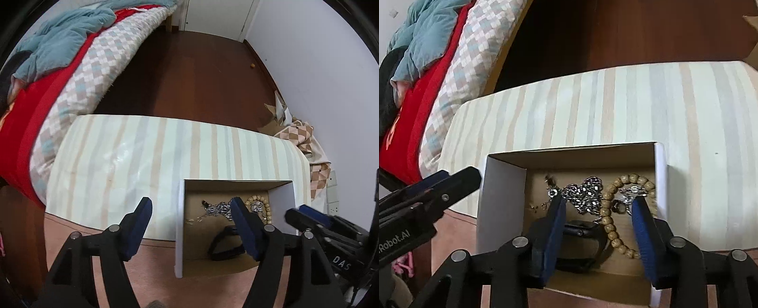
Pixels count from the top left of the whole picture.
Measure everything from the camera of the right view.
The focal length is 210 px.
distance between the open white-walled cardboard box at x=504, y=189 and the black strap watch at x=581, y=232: 4.2 inches
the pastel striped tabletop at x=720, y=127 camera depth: 6.8 inches
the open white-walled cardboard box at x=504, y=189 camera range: 9.4 inches
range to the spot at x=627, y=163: 7.5 inches
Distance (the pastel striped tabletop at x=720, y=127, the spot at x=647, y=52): 27.9 inches
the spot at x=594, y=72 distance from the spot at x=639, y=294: 10.2 inches
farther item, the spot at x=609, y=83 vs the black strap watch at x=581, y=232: The spot at x=609, y=83
